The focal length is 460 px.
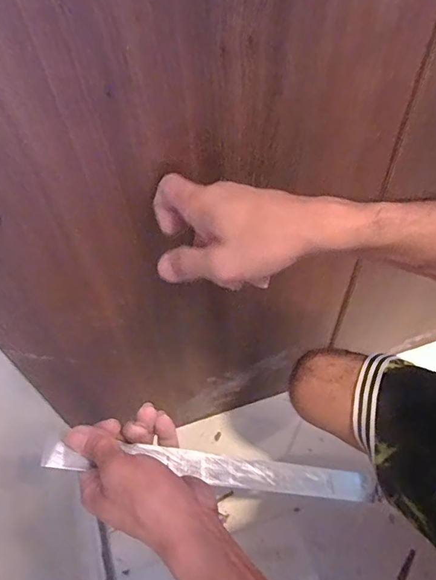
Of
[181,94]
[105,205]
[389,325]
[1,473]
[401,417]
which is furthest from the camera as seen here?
[389,325]

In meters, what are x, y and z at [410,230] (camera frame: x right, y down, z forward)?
(0.134, -0.041, 0.322)

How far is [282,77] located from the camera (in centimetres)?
35.7

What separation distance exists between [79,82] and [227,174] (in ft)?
0.477

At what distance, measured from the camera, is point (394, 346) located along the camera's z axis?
0.925 metres

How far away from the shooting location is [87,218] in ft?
1.315

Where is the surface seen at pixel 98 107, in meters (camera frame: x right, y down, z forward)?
(-0.084, -0.129, 0.327)

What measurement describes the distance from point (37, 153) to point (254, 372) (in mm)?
545

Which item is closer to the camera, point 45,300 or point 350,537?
point 45,300

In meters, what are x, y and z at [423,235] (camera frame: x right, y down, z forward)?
(0.144, -0.038, 0.324)

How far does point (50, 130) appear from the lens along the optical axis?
32.7 centimetres

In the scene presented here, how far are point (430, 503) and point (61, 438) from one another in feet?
1.205

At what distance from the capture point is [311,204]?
0.329 meters

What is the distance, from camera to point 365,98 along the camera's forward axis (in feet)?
1.296

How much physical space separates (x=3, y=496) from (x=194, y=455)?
7.06 inches

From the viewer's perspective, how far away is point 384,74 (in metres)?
0.386

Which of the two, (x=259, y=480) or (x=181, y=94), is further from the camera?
(x=259, y=480)

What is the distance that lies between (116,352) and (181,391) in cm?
19.0

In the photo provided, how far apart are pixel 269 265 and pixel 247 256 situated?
17 millimetres

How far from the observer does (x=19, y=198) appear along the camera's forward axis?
1.196 feet

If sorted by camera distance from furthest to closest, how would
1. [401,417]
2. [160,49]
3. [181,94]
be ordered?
[401,417] > [181,94] > [160,49]

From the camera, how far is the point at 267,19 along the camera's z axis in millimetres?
314

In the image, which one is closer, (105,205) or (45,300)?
(105,205)
